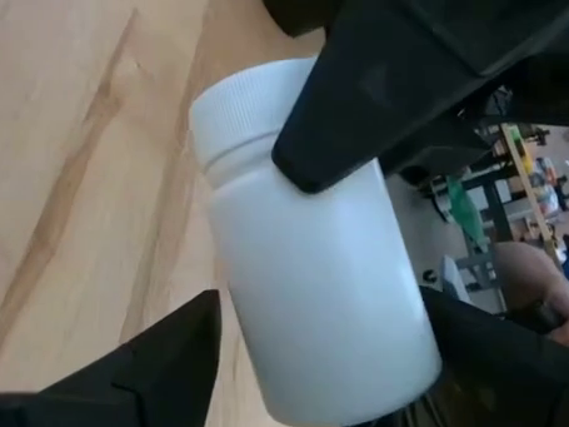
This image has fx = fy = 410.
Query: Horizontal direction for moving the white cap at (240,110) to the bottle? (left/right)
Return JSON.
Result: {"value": "right"}
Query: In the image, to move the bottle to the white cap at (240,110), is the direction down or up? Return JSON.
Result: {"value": "up"}
